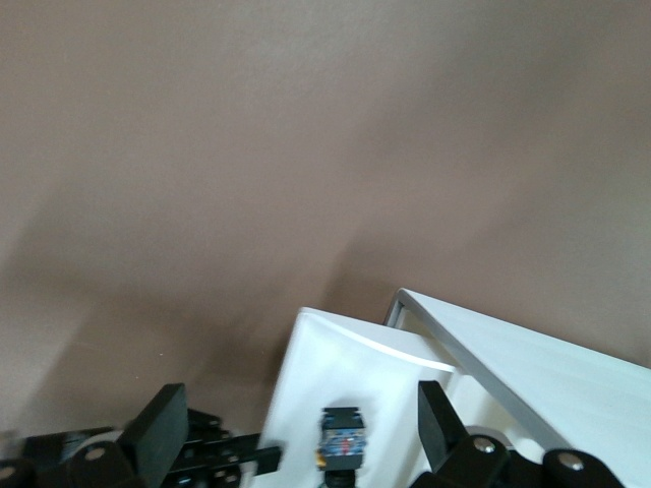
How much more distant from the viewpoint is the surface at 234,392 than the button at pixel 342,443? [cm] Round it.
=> 10cm
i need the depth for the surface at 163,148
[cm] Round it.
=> 36cm
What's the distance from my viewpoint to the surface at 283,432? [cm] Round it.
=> 32cm
